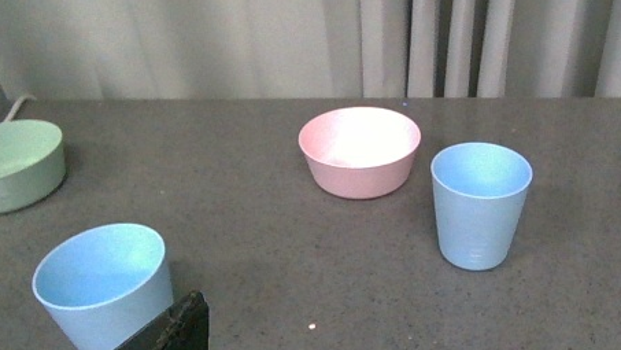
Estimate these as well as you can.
depth from camera for the cup at (483,180)
A: 0.98 metres B: 0.46 metres C: 2.10 metres
Answer: B
The cup at (483,180) — how wide is it in reality?
A: 0.03 metres B: 0.06 metres C: 0.14 metres
Answer: B
What's the real length of the cup at (483,180), longest dimension?
A: 0.58 metres B: 0.33 metres C: 0.18 metres D: 0.10 metres
Answer: D
